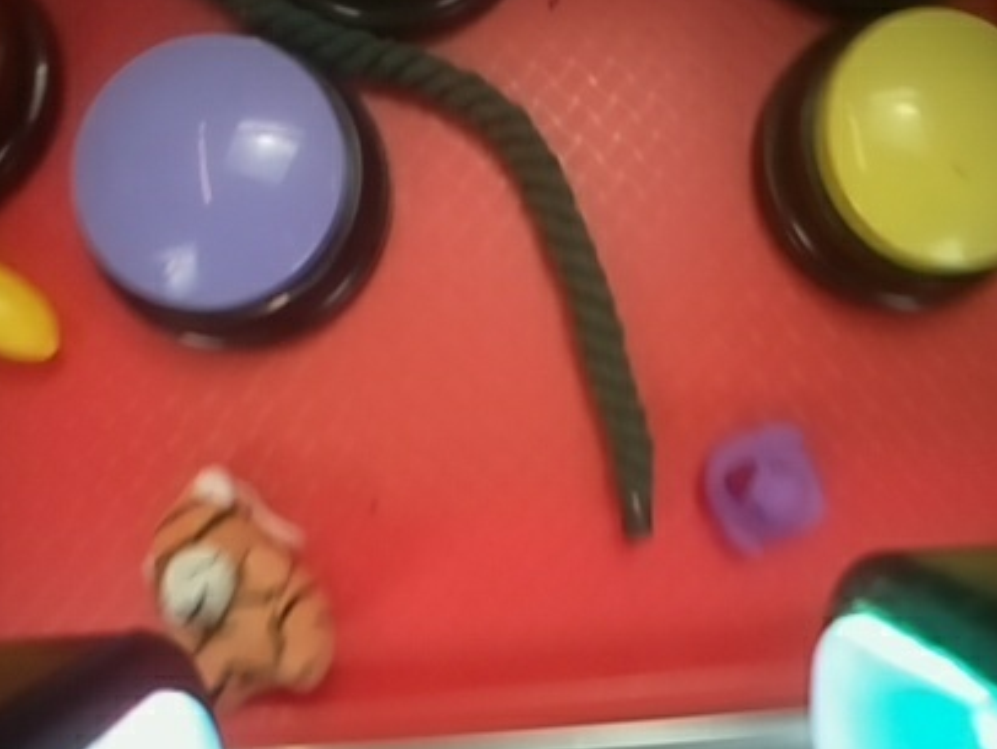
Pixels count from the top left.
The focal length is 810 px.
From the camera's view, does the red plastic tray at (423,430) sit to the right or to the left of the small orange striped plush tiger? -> right
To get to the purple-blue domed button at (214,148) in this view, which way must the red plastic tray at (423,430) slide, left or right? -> left
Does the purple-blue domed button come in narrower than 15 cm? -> Yes
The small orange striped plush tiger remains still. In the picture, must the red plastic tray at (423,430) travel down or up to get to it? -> down
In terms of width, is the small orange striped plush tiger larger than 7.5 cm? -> No
